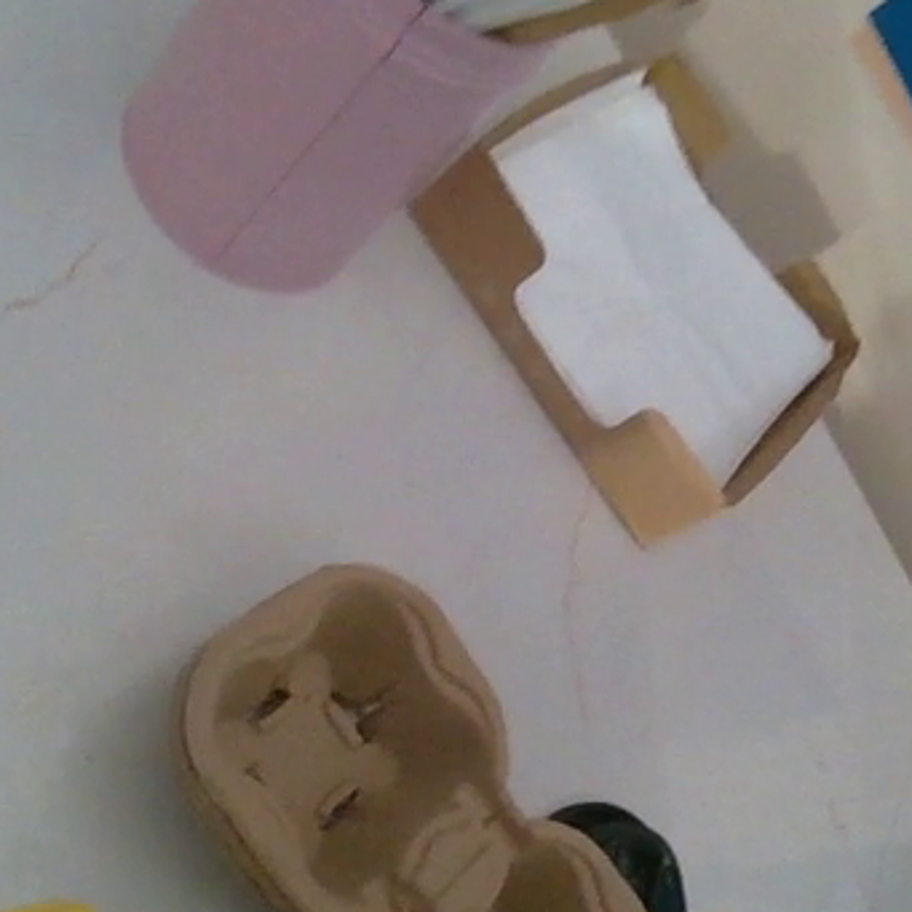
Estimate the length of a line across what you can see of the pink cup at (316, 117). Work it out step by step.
Actual size ≈ 9.9 cm
Edge pixels: (182, 24), (419, 189)
Size in the image = √((419 - 182)² + (189 - 24)²) = 289 px
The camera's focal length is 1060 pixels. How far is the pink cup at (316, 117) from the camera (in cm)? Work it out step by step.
Depth = focal length · actual size / size in the image = 1060 · 9.9 / 289 = 36.3 cm
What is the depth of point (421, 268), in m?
0.50
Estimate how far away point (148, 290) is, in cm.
39.9
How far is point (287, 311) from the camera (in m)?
0.44
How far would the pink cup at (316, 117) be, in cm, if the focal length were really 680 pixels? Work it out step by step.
Depth = focal length · actual size / size in the image = 680 · 9.9 / 289 = 23.3 cm
